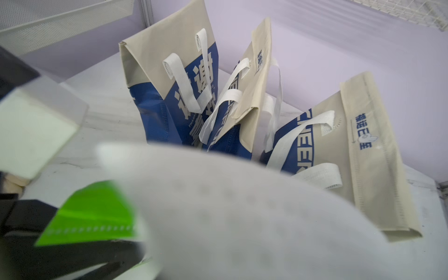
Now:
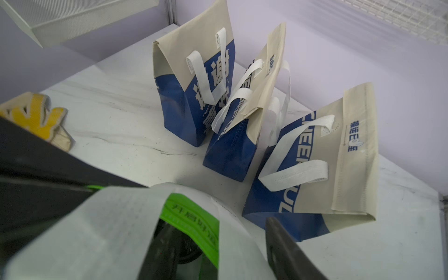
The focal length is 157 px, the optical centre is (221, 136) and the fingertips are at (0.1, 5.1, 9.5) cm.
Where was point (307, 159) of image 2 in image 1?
[311, 162]
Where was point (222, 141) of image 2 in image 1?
[214, 151]
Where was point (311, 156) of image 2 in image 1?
[315, 159]
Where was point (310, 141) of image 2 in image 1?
[310, 142]
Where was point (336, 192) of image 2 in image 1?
[358, 201]
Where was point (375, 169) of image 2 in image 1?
[401, 168]
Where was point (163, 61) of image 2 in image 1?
[135, 66]
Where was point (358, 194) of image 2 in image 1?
[389, 202]
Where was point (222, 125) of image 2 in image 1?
[211, 134]
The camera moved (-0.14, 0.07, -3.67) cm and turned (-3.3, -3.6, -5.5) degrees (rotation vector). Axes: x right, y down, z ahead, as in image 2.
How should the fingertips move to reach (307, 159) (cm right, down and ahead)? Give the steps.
Match in image 1: (311, 162)
Lens distortion: small
Corrected for the turn = (311, 162) rotated by (3.3, 3.6, 5.5) degrees = (321, 163)
Parallax in x = 321 - 307 = 14 px
Pixels from centre = 321 - 221 = 100 px
Depth = (focal length * move right - pixels from centre * move ahead) / parallax = (157 * (-0.14) - 100 * (-3.67)) / 14 = (-21.98 - (-367)) / 14 = 345.02 / 14 = 24.6 cm
Right of the camera ≈ 13.6 cm
Down from the camera ≈ 3.3 cm
From the fingertips = (right, down, depth) - fingertips = (13.6, 3.3, 24.6) - (0.1, 5.1, 9.5) = (13.5, -1.8, 15.1) cm
Between the fingers? no
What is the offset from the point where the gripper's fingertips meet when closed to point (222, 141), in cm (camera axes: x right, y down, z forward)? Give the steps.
Match in image 1: (214, 151)
Lens distortion: small
Corrected for the turn = (214, 151) rotated by (3.3, 3.6, 5.5) degrees = (223, 142)
Parallax in x = 223 - 222 = 1 px, too small to triangulate
Estimated depth ≈ 27.1 cm
Right of the camera ≈ 0.3 cm
Down from the camera ≈ 0.7 cm
From the fingertips = (right, down, depth) - fingertips = (0.3, 0.7, 27.1) - (0.1, 5.1, 9.5) = (0.2, -4.4, 17.6) cm
Between the fingers? no
